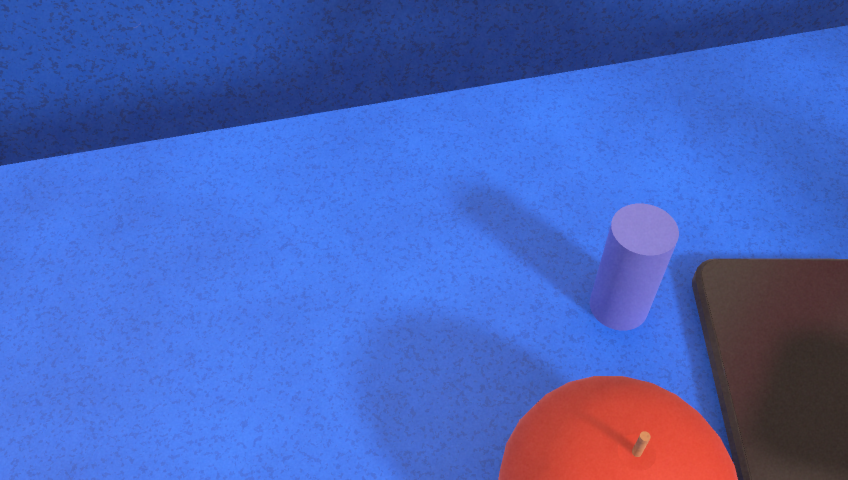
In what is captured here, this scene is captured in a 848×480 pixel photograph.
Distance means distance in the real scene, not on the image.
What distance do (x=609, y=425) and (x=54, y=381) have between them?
7.83 inches

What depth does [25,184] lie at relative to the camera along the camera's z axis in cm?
33.3

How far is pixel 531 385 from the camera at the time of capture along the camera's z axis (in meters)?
0.269

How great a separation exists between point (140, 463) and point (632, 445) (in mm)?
163

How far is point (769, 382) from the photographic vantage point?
10.16 inches

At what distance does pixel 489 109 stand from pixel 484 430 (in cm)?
16.0

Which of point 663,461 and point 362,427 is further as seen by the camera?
point 362,427

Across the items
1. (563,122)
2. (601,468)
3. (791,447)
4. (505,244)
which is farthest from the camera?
(563,122)

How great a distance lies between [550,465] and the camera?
194mm

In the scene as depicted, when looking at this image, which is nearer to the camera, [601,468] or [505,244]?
[601,468]

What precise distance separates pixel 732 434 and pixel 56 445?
9.01 inches

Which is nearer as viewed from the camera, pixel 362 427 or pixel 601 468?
pixel 601 468

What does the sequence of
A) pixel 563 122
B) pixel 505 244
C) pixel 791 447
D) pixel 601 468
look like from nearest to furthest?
pixel 601 468 → pixel 791 447 → pixel 505 244 → pixel 563 122

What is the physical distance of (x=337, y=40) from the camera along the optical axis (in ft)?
2.354

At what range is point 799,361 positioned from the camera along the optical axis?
263 millimetres

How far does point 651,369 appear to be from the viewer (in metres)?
0.271

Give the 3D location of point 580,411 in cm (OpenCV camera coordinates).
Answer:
(4.2, 4.6, 20.1)

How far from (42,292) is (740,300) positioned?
26.9 cm

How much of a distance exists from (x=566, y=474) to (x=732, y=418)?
0.090 m

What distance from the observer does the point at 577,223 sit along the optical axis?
0.313 meters

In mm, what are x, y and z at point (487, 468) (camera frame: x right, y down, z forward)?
(21, 76, 251)

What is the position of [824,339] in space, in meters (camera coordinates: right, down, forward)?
(0.143, 0.035, 0.268)

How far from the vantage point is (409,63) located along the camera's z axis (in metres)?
0.758
